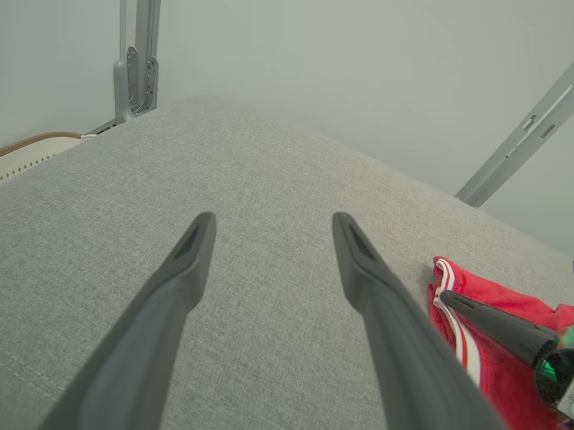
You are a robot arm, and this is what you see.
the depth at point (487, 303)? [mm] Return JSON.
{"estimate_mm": 294}
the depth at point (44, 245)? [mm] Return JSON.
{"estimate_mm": 215}
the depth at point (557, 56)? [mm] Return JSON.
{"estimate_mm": 594}
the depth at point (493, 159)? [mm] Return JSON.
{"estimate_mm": 749}
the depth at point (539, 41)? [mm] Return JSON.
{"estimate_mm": 588}
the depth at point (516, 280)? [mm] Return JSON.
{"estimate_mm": 374}
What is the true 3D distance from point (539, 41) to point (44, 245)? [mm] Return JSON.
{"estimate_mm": 882}
